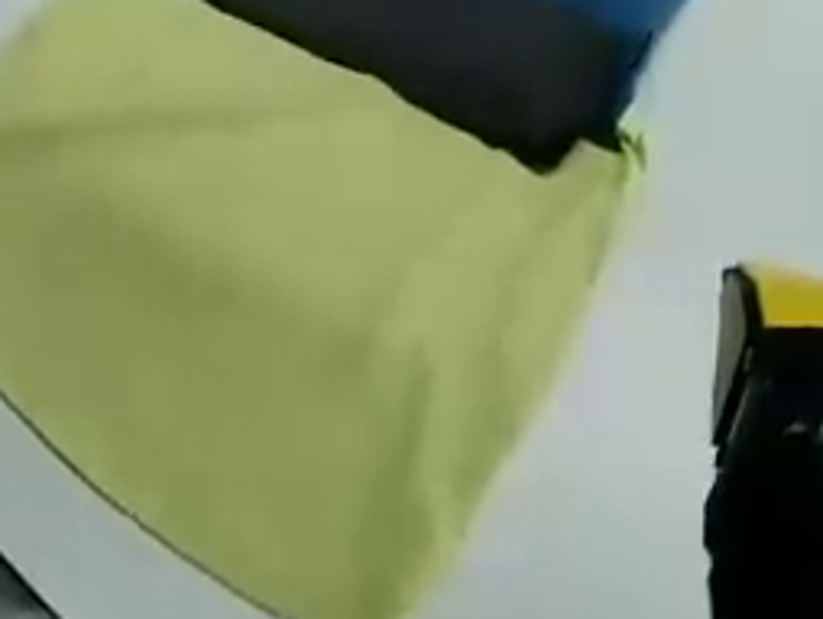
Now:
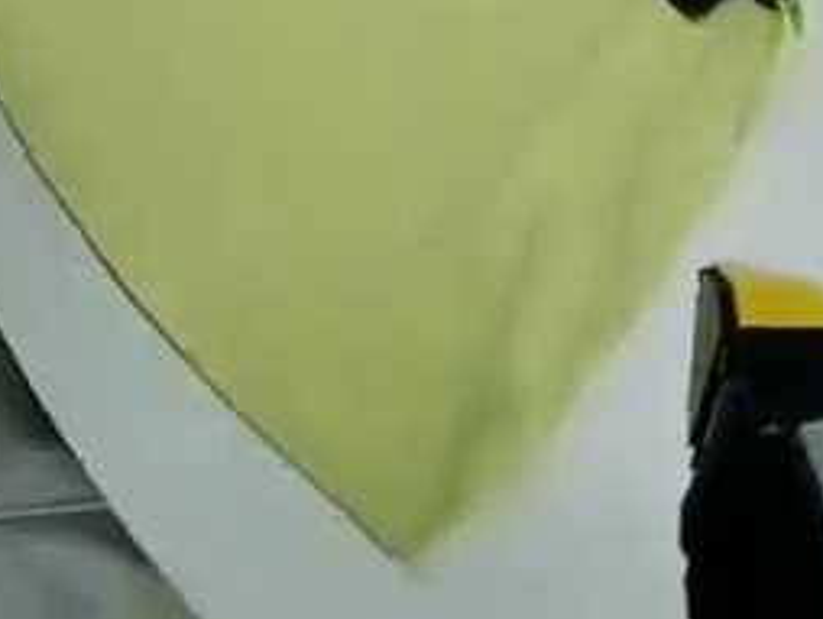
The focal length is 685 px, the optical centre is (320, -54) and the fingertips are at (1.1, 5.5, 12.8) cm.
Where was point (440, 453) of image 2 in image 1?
[365, 560]
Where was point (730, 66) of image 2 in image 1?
[580, 213]
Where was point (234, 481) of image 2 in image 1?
[187, 607]
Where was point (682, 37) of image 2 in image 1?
[533, 192]
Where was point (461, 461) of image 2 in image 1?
[386, 569]
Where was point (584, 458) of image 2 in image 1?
[499, 561]
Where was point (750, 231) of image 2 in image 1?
[616, 360]
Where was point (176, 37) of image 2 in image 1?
[78, 232]
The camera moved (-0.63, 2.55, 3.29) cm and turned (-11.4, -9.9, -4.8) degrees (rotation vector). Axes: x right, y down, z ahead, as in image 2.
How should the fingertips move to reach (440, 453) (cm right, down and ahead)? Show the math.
Match in image 1: (365, 560)
Lens distortion: too large to triangulate
Depth by eye: about 14.6 cm
Right of the camera: about 3.2 cm
Down from the camera: about 13.7 cm
From the fingertips = (right, down, depth) - fingertips = (3.2, 13.7, 14.6) - (1.1, 5.5, 12.8) = (2.1, 8.2, 1.8) cm
Between the fingers? no
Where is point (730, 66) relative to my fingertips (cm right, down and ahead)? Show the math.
Match in image 1: (580, 213)
Lens distortion: too large to triangulate
Depth by eye: about 21.5 cm
Right of the camera: about 14.9 cm
Down from the camera: about 4.4 cm
From the fingertips = (right, down, depth) - fingertips = (14.9, 4.4, 21.5) - (1.1, 5.5, 12.8) = (13.8, -1.1, 8.7) cm
Between the fingers? no
